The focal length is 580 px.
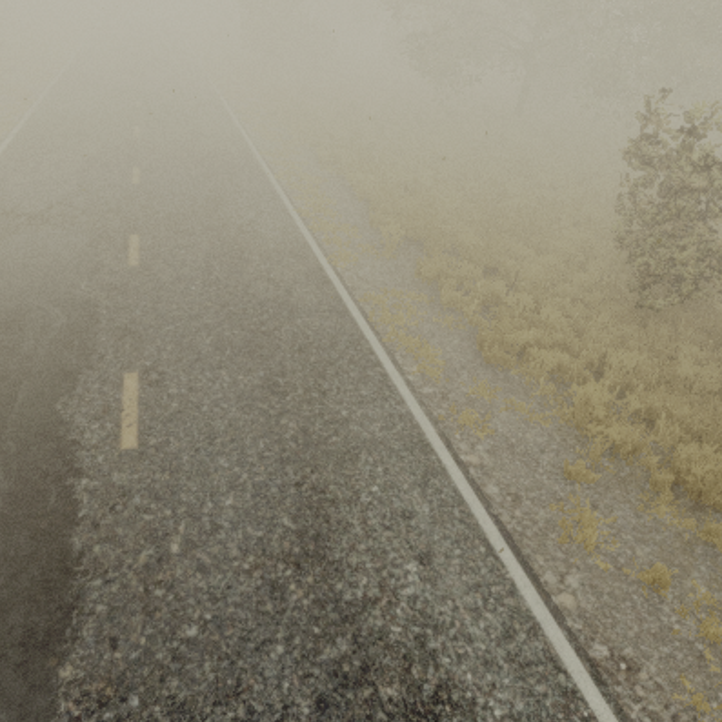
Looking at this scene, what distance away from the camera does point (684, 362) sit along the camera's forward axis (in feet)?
30.6

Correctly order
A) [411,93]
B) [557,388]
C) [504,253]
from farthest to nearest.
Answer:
[411,93] → [504,253] → [557,388]

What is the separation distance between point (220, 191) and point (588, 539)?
12.0 metres

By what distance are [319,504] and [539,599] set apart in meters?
2.37

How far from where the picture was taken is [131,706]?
4.65 m

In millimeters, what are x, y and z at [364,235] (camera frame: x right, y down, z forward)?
(99, -3060, 13735)

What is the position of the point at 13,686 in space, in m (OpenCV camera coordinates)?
(-2.59, 2.40, 4.71)

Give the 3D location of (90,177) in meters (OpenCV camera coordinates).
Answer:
(-6.93, -4.75, 14.65)

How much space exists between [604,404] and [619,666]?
3.86 metres

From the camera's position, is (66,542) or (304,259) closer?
(66,542)

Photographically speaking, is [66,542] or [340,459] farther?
[340,459]

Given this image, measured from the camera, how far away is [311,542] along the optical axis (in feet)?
19.7

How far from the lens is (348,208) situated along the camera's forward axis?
15.3m

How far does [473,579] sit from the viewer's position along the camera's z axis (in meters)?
5.91

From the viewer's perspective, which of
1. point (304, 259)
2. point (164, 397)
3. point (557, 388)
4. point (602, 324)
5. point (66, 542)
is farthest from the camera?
point (304, 259)

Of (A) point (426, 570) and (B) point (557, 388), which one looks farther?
(B) point (557, 388)

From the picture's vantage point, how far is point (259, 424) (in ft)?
24.2

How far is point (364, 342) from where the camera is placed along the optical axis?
9.38m

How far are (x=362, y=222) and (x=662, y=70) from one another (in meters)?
19.1

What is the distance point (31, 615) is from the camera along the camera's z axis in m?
5.16

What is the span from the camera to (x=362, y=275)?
38.9 feet

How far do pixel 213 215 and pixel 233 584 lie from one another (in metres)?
9.65
